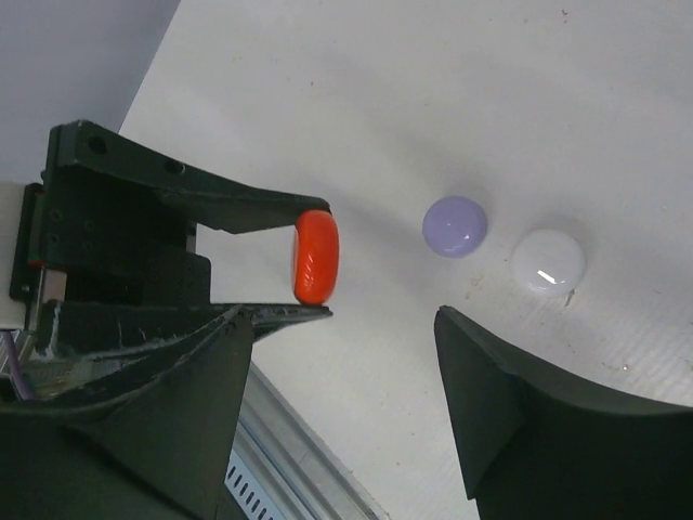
closer to camera: point (530, 147) or point (286, 449)?
point (530, 147)
If I drew a straight line from point (552, 100) to point (515, 230), how long would it be in centimetres?
10.3 cm
Can you tell how far point (34, 282) is from the camera in centimetres?
17.2 cm
distance from point (284, 321) to point (530, 147) in centimetres?
23.7 cm
